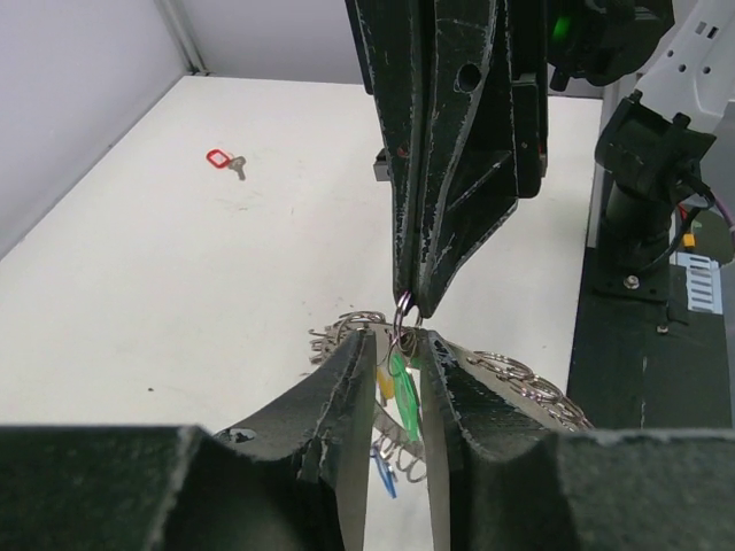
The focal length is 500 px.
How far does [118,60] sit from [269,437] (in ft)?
2.943

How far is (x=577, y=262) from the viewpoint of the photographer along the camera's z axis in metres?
0.498

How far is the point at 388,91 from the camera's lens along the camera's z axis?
17.5cm

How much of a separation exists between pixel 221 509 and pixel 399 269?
128 mm

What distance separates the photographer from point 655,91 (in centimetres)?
39.7

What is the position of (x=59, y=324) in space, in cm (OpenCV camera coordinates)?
(-34.6, 5.5, 57.9)

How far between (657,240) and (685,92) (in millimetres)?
154

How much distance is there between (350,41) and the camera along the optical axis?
2.653 feet

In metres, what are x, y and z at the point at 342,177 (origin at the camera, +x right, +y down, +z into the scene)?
(-0.031, -0.127, 0.651)

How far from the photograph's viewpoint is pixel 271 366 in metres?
0.491

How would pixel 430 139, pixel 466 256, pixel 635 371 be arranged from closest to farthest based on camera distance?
pixel 430 139 → pixel 466 256 → pixel 635 371

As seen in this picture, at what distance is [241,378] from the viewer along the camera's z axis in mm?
489

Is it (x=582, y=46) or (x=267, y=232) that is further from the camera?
(x=267, y=232)

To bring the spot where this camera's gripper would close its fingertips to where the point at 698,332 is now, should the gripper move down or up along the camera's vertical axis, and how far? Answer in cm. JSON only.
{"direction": "down", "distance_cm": 3.1}

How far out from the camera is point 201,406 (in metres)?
0.478

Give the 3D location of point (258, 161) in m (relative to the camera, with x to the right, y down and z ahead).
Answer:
(-0.149, -0.158, 0.704)

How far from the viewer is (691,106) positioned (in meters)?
0.380

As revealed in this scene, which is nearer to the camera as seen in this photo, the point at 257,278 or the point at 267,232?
the point at 257,278

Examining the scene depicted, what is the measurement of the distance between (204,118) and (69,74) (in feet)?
0.612

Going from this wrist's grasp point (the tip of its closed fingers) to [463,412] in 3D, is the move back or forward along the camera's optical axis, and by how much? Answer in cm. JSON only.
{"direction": "back", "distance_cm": 6.5}

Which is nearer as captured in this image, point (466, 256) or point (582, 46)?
point (466, 256)

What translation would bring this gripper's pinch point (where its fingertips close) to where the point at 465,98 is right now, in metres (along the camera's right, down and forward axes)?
(0.024, -0.079, 0.016)

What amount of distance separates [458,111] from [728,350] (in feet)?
1.300

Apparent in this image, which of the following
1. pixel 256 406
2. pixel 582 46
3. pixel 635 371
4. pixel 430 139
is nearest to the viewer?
pixel 430 139

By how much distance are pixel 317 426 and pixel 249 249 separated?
0.537 m

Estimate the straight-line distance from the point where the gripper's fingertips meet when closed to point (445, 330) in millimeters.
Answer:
338

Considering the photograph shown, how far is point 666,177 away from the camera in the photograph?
41.1 centimetres
